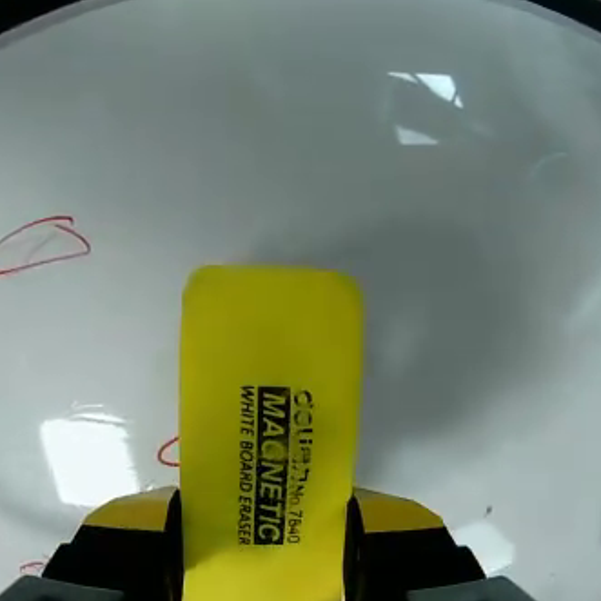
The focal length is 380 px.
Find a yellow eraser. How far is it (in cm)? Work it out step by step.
Location: (273, 336)
Endpoints: (180, 446), (354, 446)
Span in pixels = 354 - 180 = 174 px
Actual span ~ 4.3 cm
Distance = focal length * actual span / span in pixels = 380 * 4.3 / 174 = 9.4 cm
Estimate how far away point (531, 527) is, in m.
0.152
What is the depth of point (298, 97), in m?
0.148
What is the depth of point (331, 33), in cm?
14.7
